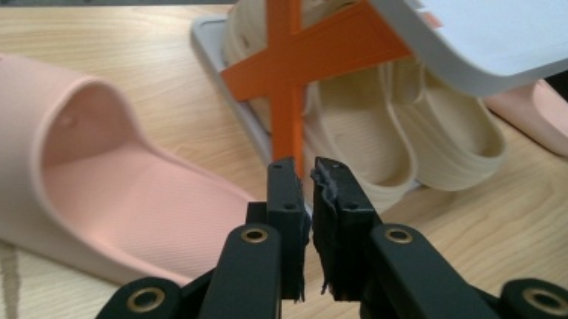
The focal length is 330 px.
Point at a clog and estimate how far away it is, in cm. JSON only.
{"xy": [70, 188], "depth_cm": 19.8}
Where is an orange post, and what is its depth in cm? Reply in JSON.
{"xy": [351, 41], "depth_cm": 16.7}
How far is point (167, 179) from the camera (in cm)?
22.0
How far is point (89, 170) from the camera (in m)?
0.208
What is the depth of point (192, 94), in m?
0.302
